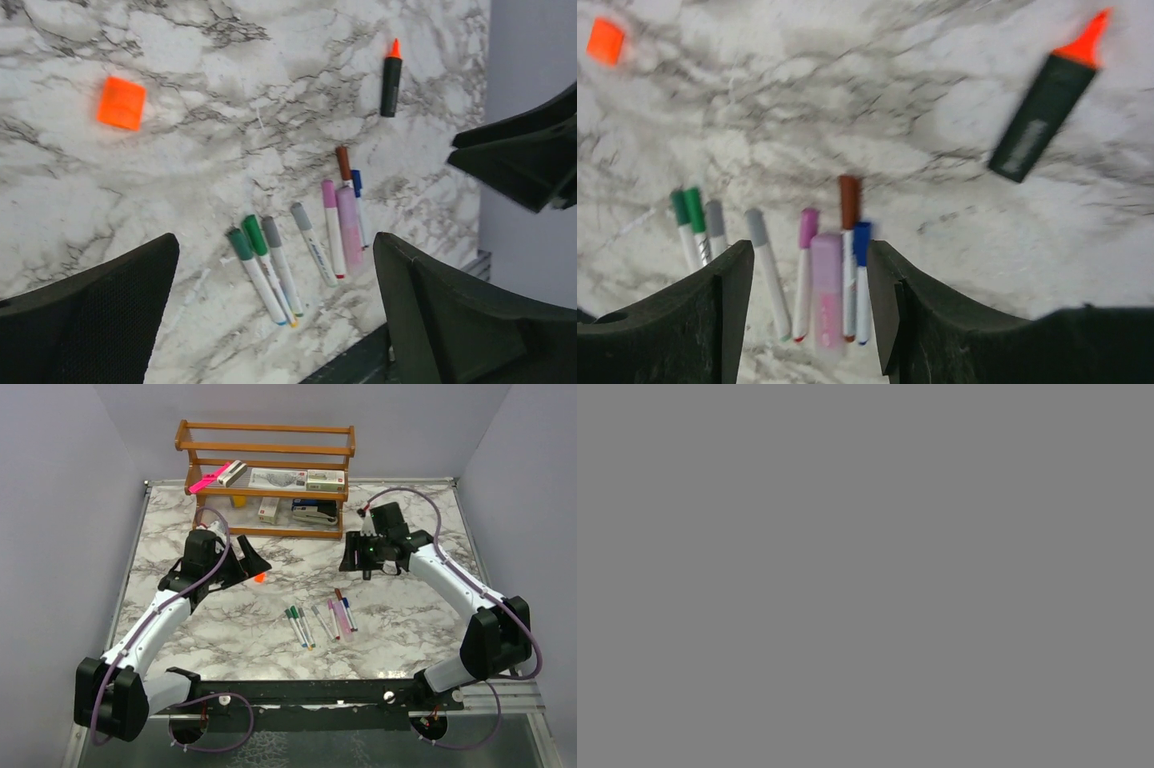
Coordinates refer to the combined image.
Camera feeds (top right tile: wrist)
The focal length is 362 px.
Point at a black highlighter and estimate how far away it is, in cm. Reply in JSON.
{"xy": [1046, 108], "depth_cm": 20.2}
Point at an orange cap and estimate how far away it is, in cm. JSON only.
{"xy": [605, 40], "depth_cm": 29.6}
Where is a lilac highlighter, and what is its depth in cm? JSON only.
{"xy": [827, 287], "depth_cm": 28.2}
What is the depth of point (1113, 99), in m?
0.201
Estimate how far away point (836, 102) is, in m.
0.256
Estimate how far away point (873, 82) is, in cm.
24.4
